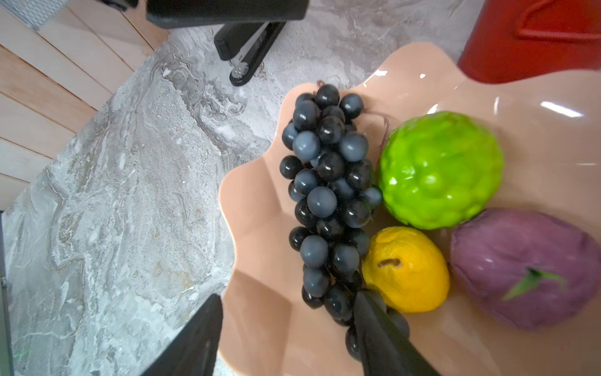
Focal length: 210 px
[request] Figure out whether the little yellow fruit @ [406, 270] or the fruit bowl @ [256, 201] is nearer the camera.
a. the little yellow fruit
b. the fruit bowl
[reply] a
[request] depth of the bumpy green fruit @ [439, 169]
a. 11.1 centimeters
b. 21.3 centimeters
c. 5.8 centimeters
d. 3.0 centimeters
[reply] a
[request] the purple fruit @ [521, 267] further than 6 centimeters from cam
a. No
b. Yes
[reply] b
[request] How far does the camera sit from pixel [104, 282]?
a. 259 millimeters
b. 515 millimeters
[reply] a
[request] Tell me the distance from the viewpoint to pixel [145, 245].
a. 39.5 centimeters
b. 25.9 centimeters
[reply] b
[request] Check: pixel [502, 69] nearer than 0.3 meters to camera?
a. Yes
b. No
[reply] a
